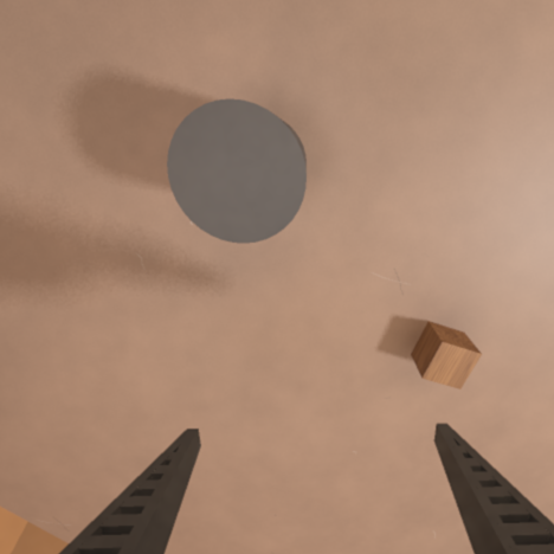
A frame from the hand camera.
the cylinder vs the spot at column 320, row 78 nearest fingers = The cylinder
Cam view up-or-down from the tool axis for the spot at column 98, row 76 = Up
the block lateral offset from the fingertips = Right: 7 cm
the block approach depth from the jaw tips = 8 cm
